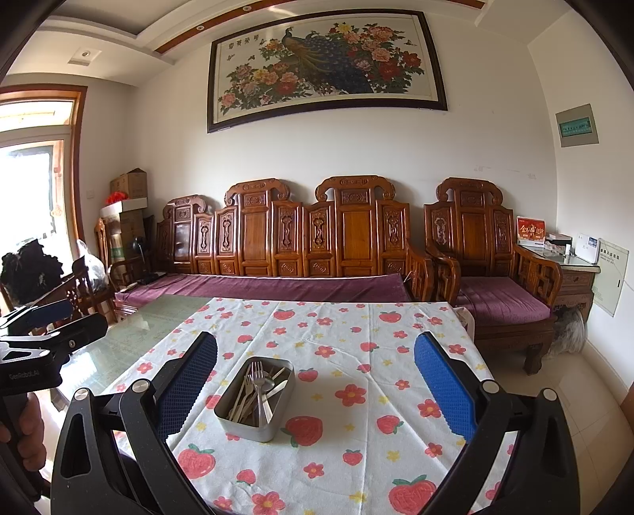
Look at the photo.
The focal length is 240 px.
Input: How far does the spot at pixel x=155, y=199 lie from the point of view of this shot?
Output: Around 1899 mm.
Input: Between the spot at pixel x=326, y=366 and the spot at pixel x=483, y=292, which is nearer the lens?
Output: The spot at pixel x=326, y=366.
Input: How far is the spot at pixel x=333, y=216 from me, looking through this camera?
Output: Around 1565 mm.
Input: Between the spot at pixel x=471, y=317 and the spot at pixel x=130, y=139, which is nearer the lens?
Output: The spot at pixel x=471, y=317.
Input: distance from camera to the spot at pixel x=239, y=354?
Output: Around 653 mm.
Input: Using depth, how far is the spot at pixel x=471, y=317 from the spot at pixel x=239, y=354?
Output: Around 930 mm.
